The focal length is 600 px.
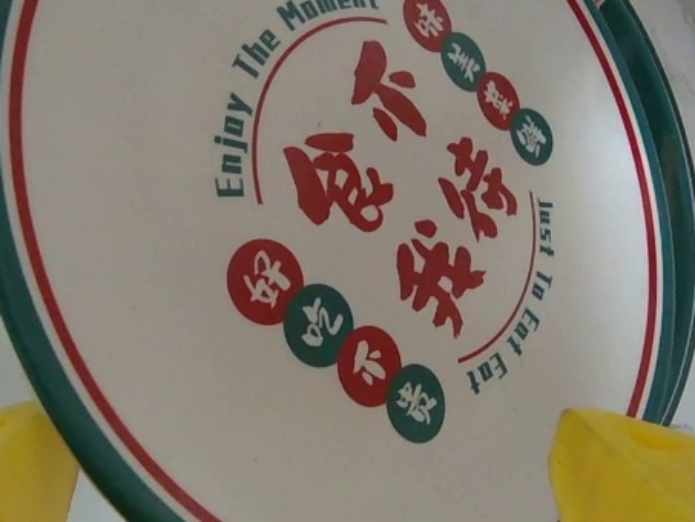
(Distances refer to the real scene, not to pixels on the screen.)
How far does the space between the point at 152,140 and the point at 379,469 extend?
0.078 m

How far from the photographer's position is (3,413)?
83 mm

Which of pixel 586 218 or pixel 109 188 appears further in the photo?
pixel 586 218

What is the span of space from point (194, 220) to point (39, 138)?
0.031 meters

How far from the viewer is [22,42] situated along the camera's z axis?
8.9 cm

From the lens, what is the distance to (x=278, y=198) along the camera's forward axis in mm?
124

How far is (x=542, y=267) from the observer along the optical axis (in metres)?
0.166

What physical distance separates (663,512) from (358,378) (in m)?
0.068

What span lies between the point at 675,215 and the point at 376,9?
0.118m

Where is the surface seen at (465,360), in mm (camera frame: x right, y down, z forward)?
(28, 23, 145)

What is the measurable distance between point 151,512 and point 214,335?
3.2cm

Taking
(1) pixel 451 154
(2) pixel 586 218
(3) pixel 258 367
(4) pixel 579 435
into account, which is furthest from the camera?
(2) pixel 586 218

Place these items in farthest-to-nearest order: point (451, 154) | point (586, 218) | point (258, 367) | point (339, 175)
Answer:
point (586, 218) → point (451, 154) → point (339, 175) → point (258, 367)

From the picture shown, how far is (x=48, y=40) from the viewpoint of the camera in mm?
92

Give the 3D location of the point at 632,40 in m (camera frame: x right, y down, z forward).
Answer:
(0.092, -0.071, 0.196)

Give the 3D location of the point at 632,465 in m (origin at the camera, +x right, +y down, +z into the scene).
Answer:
(0.035, 0.025, 0.076)

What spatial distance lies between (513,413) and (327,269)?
6.1cm

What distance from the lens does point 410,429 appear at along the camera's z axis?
5.20 inches

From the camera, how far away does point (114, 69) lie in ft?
0.333

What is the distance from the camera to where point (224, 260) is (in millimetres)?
114

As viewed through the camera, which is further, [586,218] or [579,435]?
[586,218]

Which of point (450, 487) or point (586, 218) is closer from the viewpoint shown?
point (450, 487)

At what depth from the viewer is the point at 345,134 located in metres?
0.137
